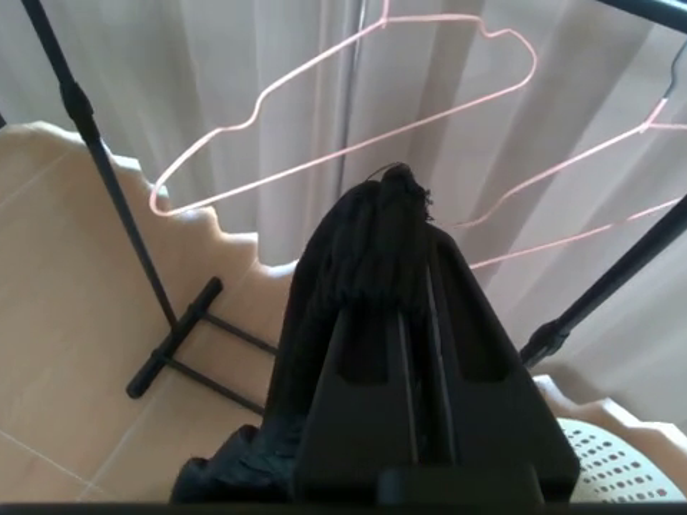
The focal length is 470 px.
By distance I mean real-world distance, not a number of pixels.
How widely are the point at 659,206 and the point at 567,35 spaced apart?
1.128 ft

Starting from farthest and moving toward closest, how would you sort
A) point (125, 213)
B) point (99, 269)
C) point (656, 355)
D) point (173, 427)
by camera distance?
point (99, 269), point (173, 427), point (656, 355), point (125, 213)

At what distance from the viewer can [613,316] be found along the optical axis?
3.449 ft

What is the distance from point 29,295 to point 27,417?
0.36 meters

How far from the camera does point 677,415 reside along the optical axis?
122.4cm

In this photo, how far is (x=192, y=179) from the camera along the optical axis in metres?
1.44

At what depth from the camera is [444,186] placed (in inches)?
38.27

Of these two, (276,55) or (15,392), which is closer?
(276,55)

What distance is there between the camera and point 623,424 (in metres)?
1.32

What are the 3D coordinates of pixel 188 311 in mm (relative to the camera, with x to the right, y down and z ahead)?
(-445, 155, 1371)

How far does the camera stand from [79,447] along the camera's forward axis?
1181 millimetres

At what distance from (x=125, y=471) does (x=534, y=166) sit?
1.17 meters

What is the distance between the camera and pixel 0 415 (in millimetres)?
1204

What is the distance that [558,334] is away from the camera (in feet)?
1.69

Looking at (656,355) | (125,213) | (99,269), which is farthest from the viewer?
(99,269)

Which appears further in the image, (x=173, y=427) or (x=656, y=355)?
(x=173, y=427)

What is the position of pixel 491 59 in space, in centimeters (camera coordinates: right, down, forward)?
(23.6, -31.5, 71.8)

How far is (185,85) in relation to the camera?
1.13 meters

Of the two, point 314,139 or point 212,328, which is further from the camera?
point 212,328

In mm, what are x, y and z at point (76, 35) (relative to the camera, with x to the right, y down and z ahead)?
(-666, -558, 1193)

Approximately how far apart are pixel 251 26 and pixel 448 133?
427 mm

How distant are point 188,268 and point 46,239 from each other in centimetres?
45.3

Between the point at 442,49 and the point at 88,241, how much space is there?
4.143ft
